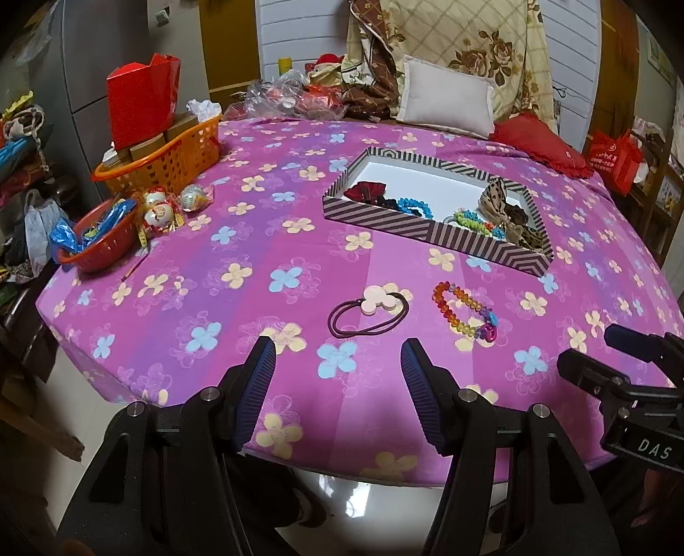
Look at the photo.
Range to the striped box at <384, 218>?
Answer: It's roughly 13.1 inches from the lens.
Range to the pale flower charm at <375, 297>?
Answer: It's roughly 10.6 inches from the lens.
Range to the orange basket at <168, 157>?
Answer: It's roughly 15.0 inches from the lens.
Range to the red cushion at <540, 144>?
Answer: It's roughly 25.5 inches from the lens.
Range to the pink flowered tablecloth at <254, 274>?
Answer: It's roughly 11.9 inches from the lens.
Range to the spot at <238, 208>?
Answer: It's roughly 15.8 inches from the lens.
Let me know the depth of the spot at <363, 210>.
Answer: Maybe 13.3 inches.
